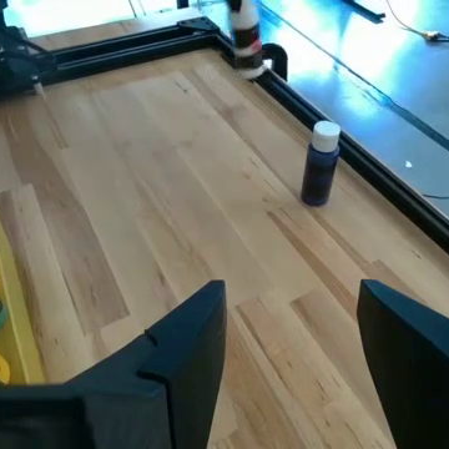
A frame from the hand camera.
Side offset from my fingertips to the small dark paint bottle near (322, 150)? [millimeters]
Right: 53 mm.
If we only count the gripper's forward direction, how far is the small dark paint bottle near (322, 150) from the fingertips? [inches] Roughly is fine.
13 in.
